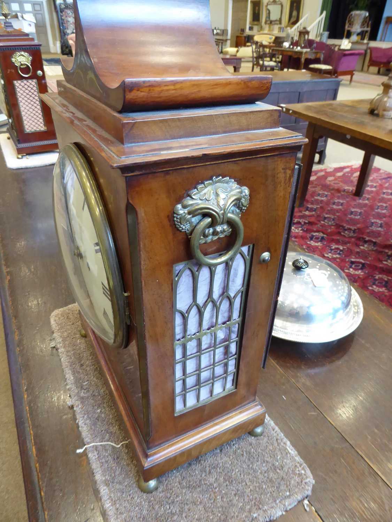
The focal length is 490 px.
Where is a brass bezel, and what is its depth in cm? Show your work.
Pixel: (102, 240)
Edge pixels: (72, 143), (123, 347)
Span in the image = sqrt((123 - 72)^2 + (347 - 143)^2) = 210 px
Actual span ≈ 20.1 cm
Depth = focal length * actual span / span in the image = 490 * 20.1 / 210 = 46.9 cm
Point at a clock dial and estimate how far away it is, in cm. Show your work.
Pixel: (87, 247)
Edge pixels: (64, 148), (113, 344)
Span in the image = sqrt((113 - 64)^2 + (344 - 148)^2) = 202 px
Actual span ≈ 22.0 cm
Depth = focal length * actual span / span in the image = 490 * 22.0 / 202 = 53.4 cm
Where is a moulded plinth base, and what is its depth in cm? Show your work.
Pixel: (184, 441)
Edge pixels: (113, 401), (251, 430)
Span in the image = sqrt((251 - 113)^2 + (430 - 401)^2) = 141 px
Actual span ≈ 16.8 cm
Depth = focal length * actual span / span in the image = 490 * 16.8 / 141 = 58.4 cm
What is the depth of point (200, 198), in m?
0.425
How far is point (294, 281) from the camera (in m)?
0.777
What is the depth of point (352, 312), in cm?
77.1
